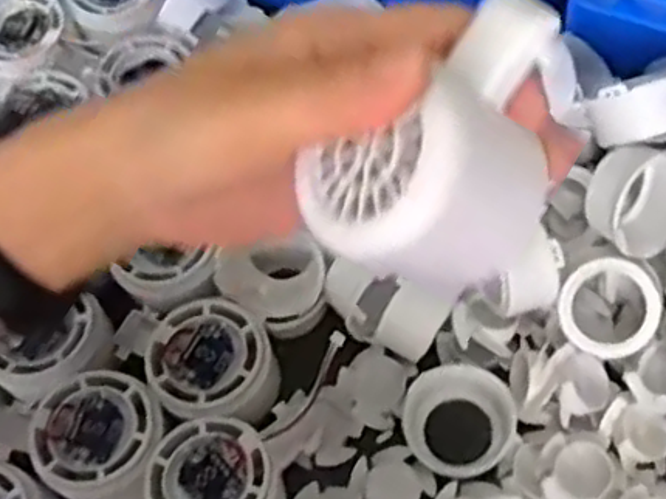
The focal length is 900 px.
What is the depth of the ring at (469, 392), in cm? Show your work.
Edge pixels: (400, 418), (517, 418)
Physical span ~ 5.7 cm
Apparent span = 517 - 400 = 117 px
Distance from the camera = focal length * physical span / apparent span = 900 * 5.7 / 117 = 43.8 cm
